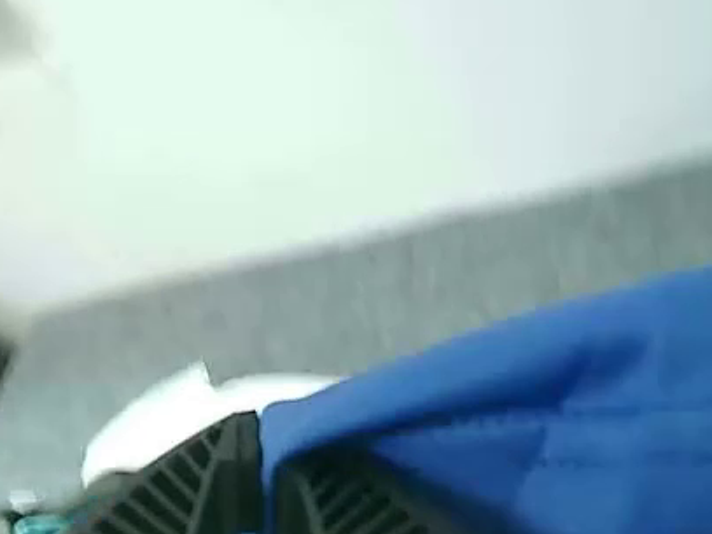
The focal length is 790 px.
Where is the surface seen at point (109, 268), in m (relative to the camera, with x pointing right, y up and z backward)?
(-0.206, -0.001, -0.649)

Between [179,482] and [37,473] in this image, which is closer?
[179,482]

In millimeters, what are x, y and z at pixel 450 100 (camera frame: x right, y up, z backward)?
(59, 105, -510)

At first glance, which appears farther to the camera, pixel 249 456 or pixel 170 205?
pixel 170 205

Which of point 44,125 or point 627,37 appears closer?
point 627,37

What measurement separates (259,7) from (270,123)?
0.08 meters

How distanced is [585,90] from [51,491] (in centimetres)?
43.2

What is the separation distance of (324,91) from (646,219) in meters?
0.21

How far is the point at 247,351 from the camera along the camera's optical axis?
54.6 cm

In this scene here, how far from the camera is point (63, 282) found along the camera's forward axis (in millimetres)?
668

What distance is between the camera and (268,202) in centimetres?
58.2

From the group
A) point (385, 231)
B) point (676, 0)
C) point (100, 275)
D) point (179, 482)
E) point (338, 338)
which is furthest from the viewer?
point (100, 275)

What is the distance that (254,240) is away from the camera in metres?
0.61

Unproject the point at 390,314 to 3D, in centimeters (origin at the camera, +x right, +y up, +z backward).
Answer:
(2.3, -3.1, -51.9)

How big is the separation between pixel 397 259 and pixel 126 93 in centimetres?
21.7

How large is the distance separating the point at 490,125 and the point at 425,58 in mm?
62

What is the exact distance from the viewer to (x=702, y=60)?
47.5 centimetres

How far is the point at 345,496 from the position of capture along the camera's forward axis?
10.9cm

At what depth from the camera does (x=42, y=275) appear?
66.6 cm

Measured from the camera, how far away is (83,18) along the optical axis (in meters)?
0.50

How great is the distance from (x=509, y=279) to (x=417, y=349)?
2.89 inches

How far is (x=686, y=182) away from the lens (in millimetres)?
500

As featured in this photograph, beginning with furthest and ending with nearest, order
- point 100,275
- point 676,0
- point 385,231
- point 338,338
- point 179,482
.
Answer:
point 100,275 > point 385,231 > point 338,338 > point 676,0 > point 179,482
